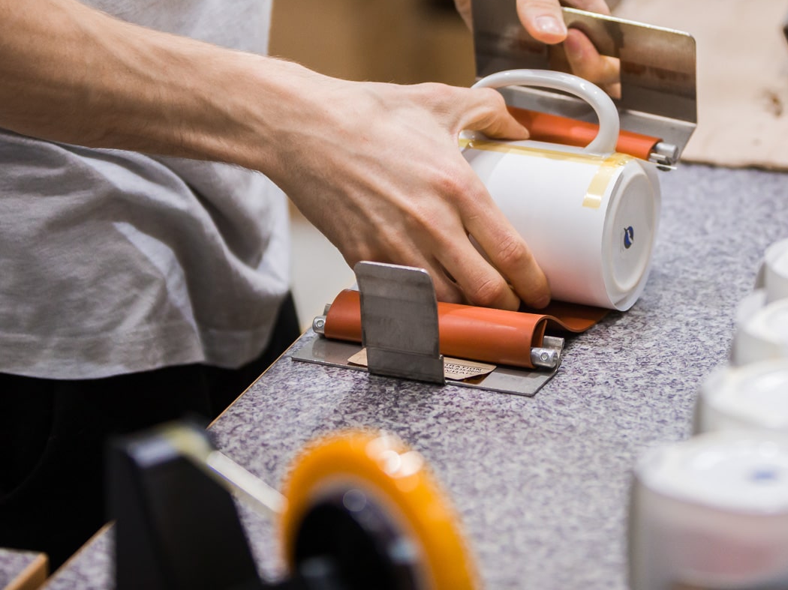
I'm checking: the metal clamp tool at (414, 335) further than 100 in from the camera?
no

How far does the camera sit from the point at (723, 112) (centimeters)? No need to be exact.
157 cm

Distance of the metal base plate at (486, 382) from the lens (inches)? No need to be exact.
44 in

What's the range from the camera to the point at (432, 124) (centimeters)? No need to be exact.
119 cm

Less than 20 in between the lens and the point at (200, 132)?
no

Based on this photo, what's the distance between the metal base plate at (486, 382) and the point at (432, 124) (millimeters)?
153 mm

